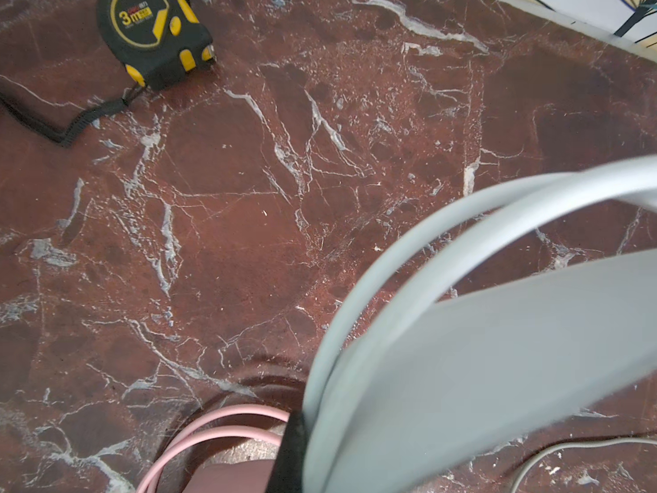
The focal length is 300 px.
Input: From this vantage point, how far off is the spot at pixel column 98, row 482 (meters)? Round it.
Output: 0.22m.
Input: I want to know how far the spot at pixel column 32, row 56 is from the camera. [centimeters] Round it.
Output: 21cm.
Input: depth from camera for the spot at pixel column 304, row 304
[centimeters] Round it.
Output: 25cm.
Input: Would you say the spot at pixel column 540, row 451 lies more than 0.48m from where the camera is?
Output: No.
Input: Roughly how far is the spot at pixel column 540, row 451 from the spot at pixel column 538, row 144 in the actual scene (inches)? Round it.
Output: 11in.
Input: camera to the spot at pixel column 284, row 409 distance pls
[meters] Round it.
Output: 0.25m.
